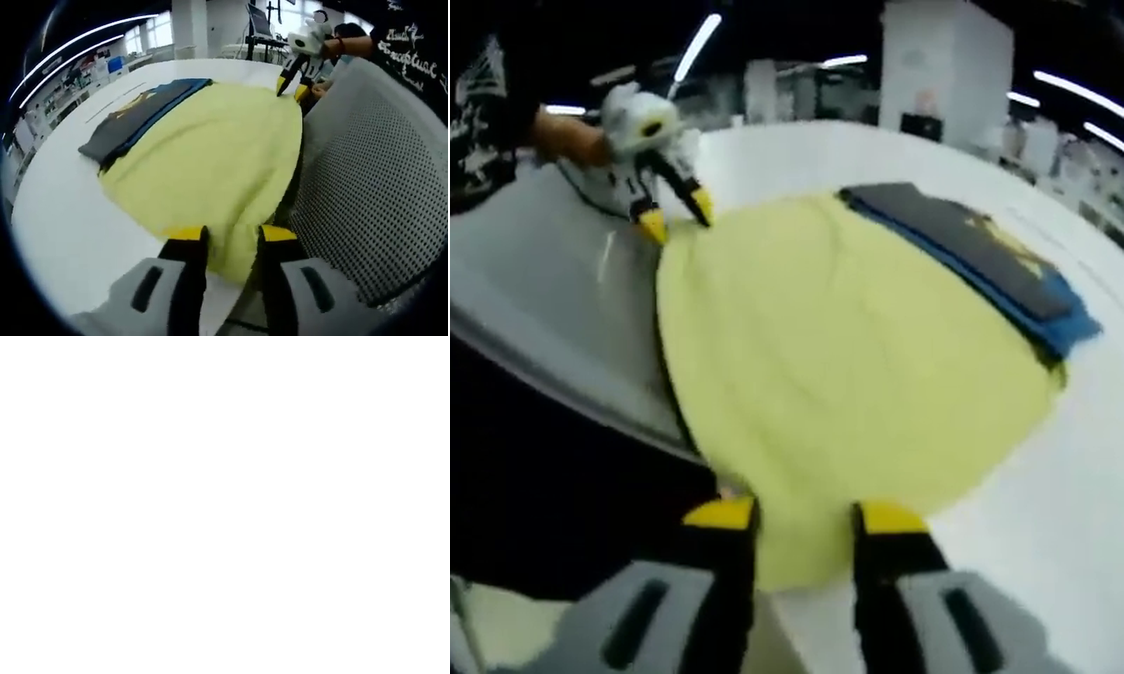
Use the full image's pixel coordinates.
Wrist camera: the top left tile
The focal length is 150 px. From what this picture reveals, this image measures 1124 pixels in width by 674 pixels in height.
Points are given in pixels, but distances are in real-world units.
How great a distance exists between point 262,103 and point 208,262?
0.286 metres

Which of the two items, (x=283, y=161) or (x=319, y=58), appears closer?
(x=283, y=161)

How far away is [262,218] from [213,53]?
17.168ft

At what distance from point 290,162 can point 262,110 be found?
13.5cm

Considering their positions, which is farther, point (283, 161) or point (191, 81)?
point (191, 81)

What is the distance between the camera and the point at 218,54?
373.9 cm

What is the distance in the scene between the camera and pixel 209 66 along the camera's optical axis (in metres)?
0.546

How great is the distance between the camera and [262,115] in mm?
251

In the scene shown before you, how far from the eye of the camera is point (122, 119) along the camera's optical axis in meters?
0.261

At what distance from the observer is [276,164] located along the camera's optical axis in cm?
17.6

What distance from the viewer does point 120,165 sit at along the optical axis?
6.97 inches

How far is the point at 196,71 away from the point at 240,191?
0.557 meters

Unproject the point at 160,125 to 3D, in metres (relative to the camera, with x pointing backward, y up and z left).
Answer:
(-0.236, 0.074, 0.125)

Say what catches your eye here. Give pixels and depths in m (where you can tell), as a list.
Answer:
- dark folded cloth [130,119]: 0.255 m
- chair [364,175]
- yellow garment [210,147]: 0.196 m
- desk [56,210]

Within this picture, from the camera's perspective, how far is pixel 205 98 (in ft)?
0.961

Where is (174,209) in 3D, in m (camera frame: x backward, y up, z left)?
(-0.138, -0.044, 0.057)

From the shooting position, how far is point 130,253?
105 millimetres

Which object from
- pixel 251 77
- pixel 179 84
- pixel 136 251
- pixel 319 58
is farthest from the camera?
pixel 251 77
